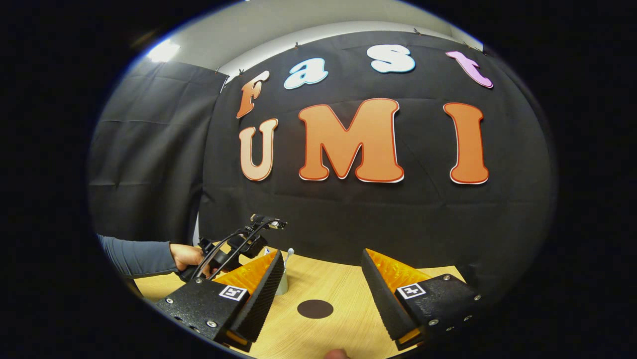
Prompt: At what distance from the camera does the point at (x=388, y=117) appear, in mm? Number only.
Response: 415

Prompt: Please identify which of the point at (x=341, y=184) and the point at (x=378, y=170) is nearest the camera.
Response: point at (x=378, y=170)

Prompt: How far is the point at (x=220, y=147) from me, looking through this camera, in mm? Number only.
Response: 823

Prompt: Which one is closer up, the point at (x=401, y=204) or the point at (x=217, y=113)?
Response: point at (x=401, y=204)

